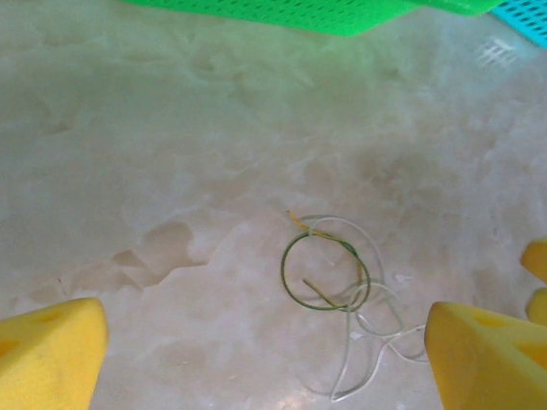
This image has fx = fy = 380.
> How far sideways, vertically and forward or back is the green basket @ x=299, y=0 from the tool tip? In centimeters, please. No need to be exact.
Right: 2 centimetres, up: 7 centimetres and forward: 15 centimetres.
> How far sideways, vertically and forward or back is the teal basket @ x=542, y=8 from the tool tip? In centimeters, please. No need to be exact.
Right: 25 centimetres, up: 6 centimetres and forward: 30 centimetres.
